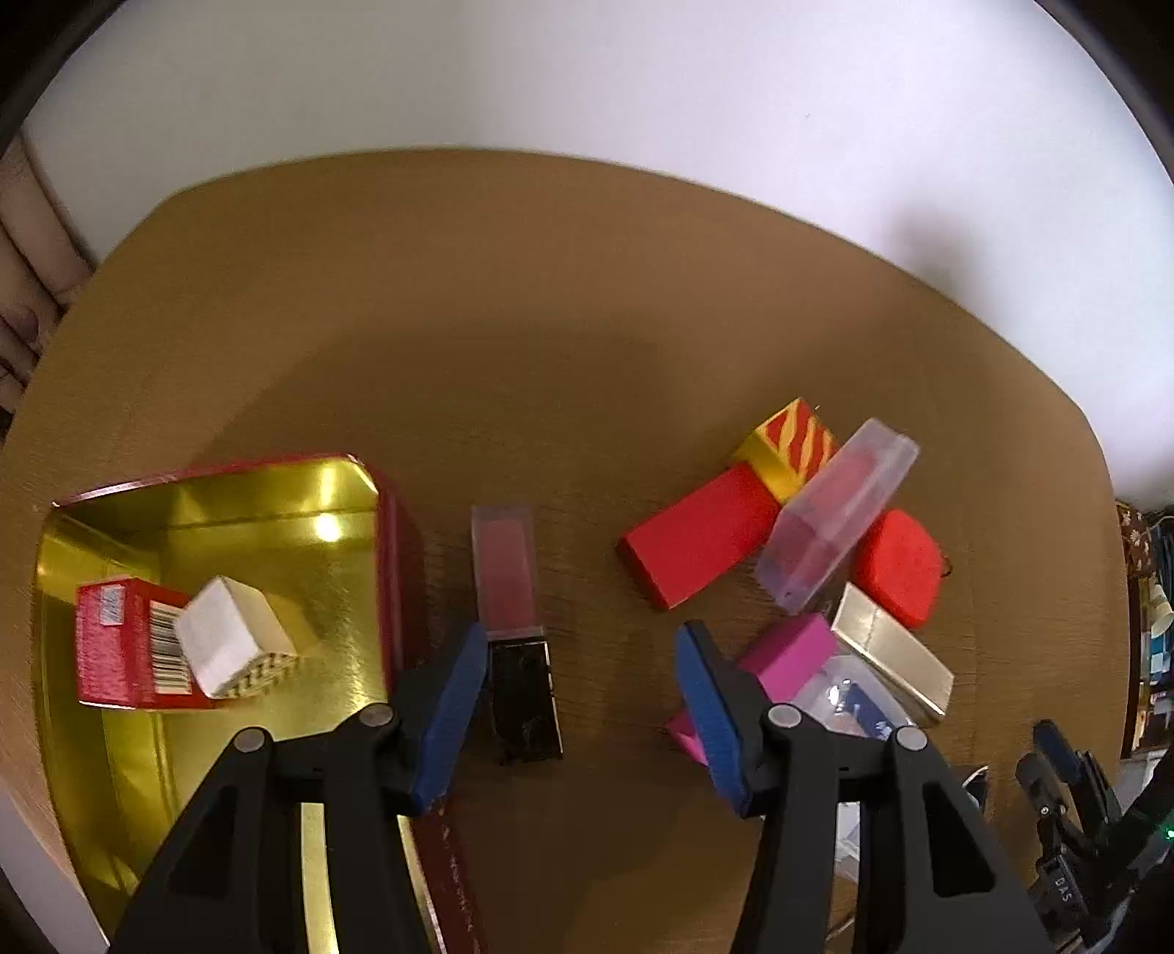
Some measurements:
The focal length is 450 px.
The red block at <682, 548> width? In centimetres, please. 3.1 centimetres
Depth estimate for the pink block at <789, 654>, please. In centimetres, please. 13.1 centimetres
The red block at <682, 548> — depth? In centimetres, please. 15.7 centimetres
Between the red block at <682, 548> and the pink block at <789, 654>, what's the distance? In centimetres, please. 5.3 centimetres
